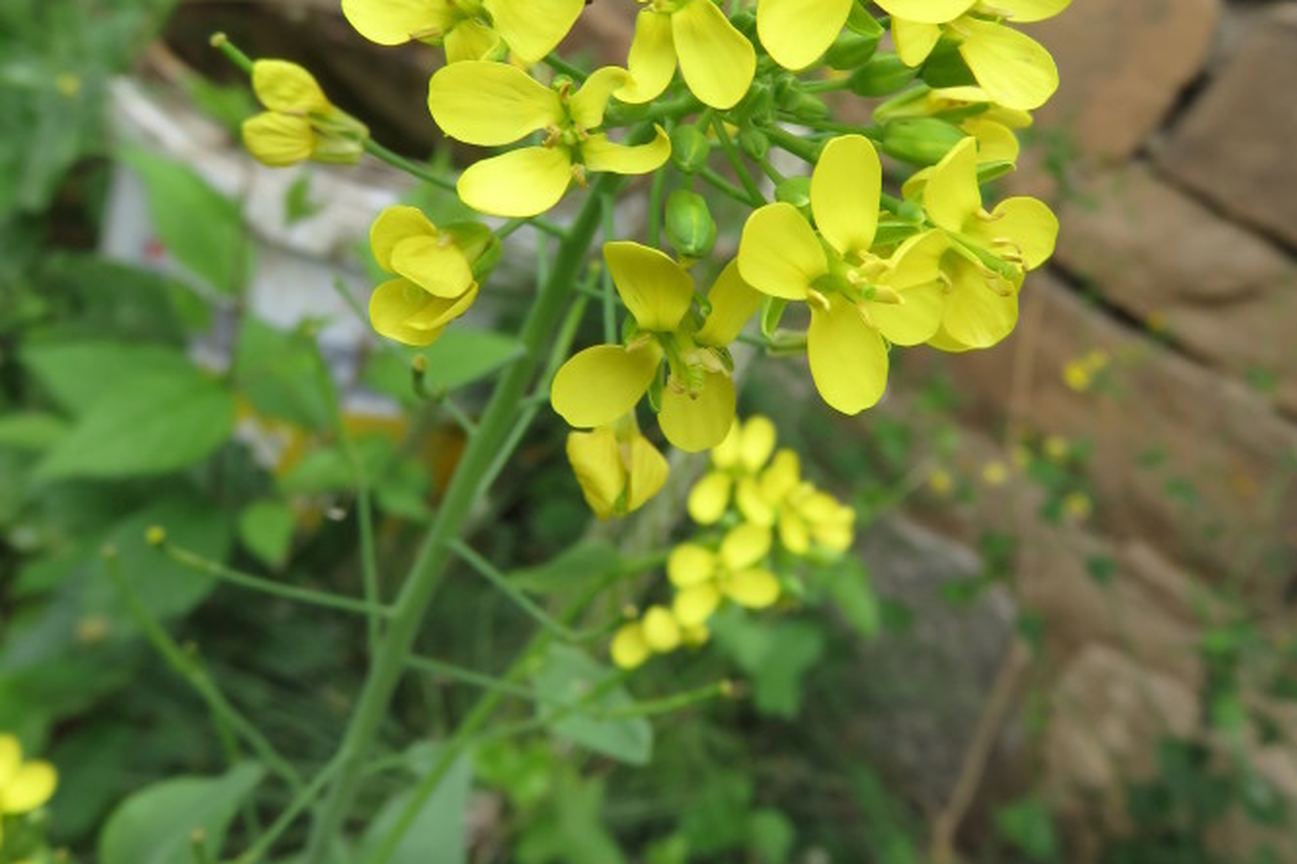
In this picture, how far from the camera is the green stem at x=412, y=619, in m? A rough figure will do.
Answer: 0.13 m
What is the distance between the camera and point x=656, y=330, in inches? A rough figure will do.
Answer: 4 in
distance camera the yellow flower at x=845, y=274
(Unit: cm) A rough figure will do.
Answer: 10 cm
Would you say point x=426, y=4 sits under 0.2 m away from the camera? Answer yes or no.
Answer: yes
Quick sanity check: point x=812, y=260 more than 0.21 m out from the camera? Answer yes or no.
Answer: no
